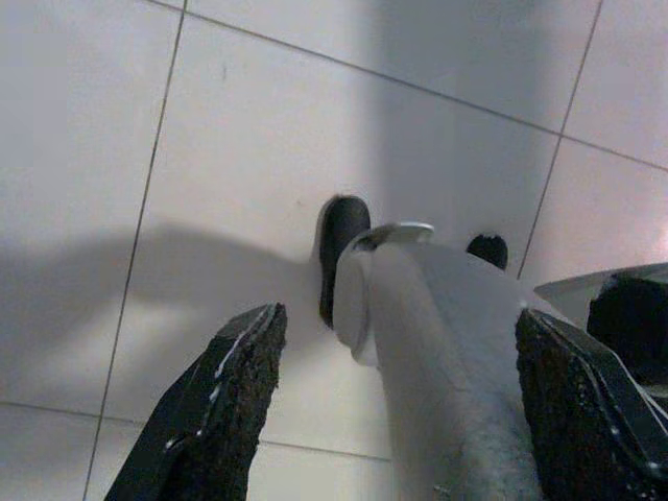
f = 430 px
point (258, 341) camera depth	9.4 cm
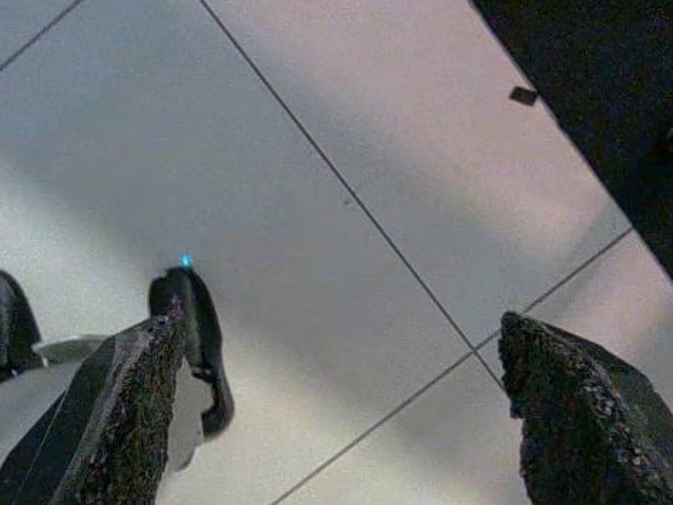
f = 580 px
point (171, 325) camera depth	10.7 cm
